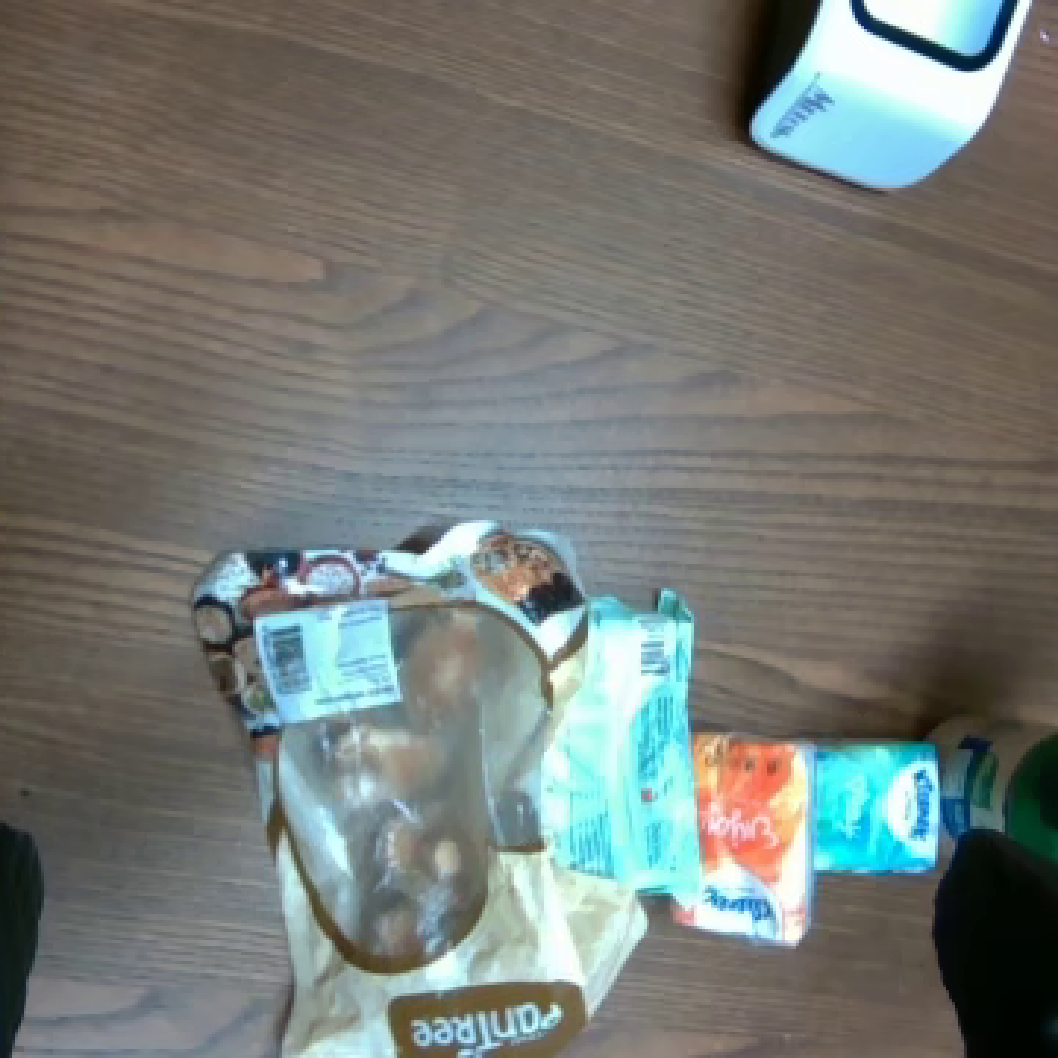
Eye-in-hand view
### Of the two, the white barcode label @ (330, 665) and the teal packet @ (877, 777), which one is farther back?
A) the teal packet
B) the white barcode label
A) the teal packet

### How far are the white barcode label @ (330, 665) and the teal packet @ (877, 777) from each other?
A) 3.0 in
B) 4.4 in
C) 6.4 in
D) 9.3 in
D) 9.3 in

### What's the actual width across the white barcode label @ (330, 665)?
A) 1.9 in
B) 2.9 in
A) 1.9 in

